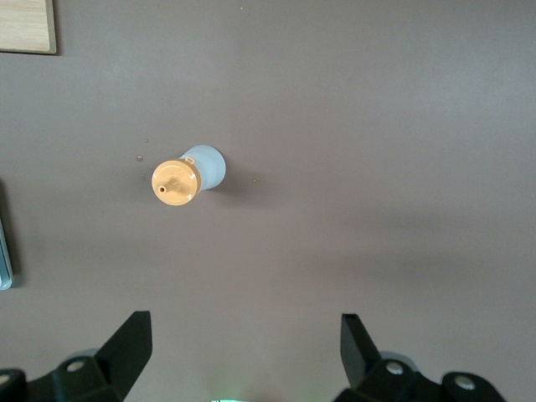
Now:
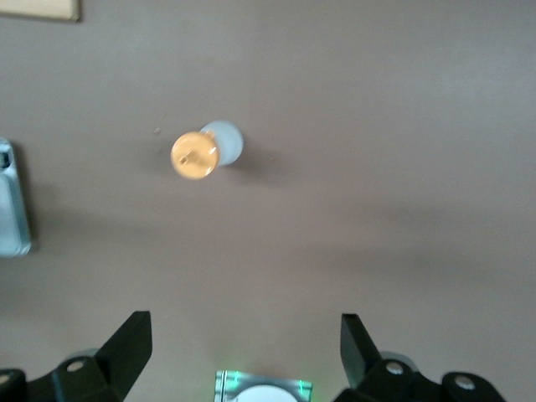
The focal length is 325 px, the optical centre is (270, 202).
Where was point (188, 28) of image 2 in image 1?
[166, 57]
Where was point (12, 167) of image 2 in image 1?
out of view
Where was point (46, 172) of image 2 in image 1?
[27, 204]
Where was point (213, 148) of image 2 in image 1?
[193, 175]
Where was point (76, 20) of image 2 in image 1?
[54, 53]
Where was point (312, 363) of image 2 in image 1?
[309, 385]
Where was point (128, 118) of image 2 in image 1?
[109, 147]
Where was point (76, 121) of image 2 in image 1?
[57, 152]
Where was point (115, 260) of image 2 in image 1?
[102, 291]
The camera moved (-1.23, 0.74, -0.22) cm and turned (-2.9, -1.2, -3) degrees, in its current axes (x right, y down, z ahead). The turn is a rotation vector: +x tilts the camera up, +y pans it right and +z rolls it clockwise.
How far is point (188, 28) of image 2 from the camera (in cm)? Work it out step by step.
In image 1: (166, 57)
Lens distortion: small
Corrected for the turn = (166, 57) rotated by (2.9, 1.2, 3) degrees = (179, 33)
Disparity in x = 179 − 188 = -9 px, too small to triangulate
Depth ≈ 48.2 cm
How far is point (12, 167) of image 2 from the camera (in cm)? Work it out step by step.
In image 1: out of view, so can't triangulate
Depth ≈ 53.3 cm
